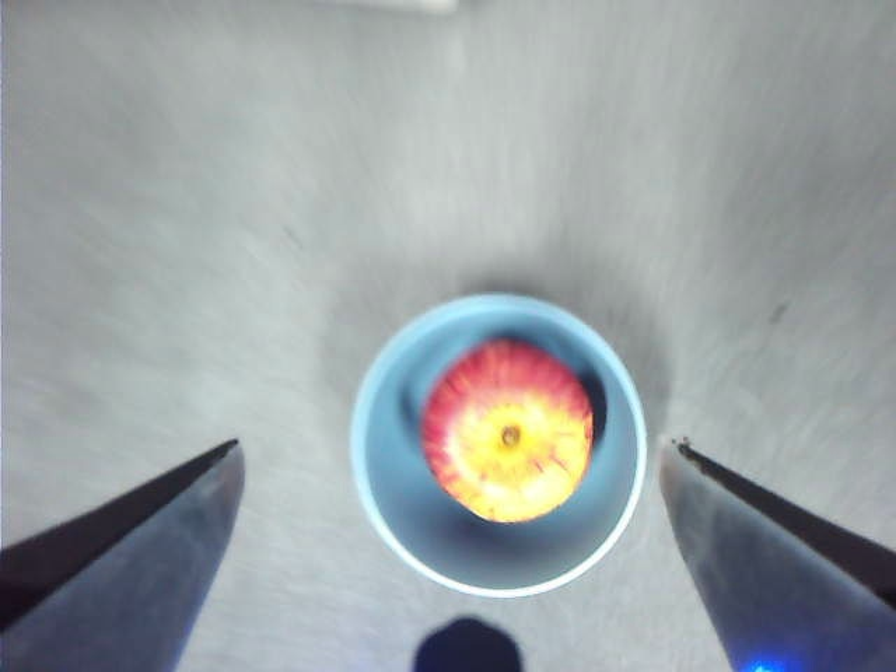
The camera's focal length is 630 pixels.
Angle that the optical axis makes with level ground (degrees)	79
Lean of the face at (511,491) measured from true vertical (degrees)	81
